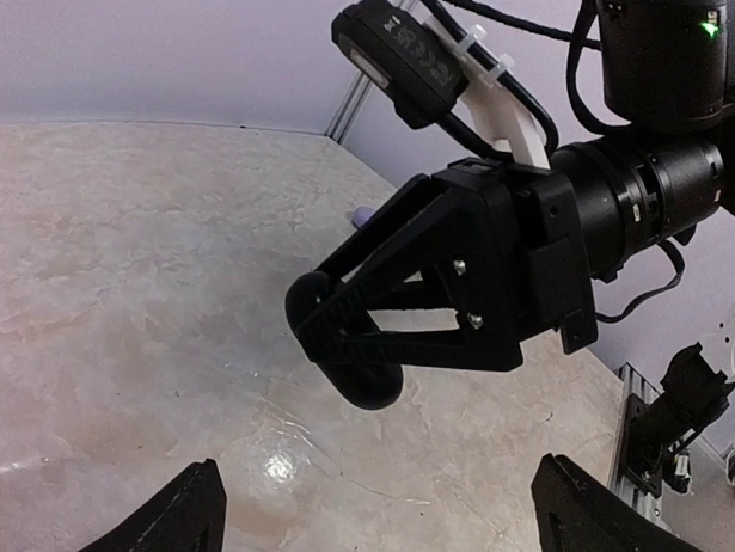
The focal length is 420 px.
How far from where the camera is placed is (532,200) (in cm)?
12.2

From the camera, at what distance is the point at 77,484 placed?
0.159 meters

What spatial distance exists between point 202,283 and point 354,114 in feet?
2.130

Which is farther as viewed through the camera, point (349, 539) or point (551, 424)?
point (551, 424)

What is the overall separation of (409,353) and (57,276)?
0.261 m

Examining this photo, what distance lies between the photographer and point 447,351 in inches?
5.72

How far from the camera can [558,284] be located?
4.96 inches

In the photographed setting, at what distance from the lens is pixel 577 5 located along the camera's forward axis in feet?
1.837

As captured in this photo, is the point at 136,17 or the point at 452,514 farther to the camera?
the point at 136,17

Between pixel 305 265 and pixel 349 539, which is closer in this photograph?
pixel 349 539

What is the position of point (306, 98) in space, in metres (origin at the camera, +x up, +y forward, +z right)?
(0.340, 0.758, -0.117)

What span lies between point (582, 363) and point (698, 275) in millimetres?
261

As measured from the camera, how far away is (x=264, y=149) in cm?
61.0

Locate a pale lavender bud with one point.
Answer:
(362,214)

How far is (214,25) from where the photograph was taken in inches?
20.25

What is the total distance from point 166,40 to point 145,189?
26.2 cm

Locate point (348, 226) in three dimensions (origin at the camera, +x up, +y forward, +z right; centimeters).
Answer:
(6.3, 53.3, -2.4)

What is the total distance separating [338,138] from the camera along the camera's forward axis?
34.77 inches
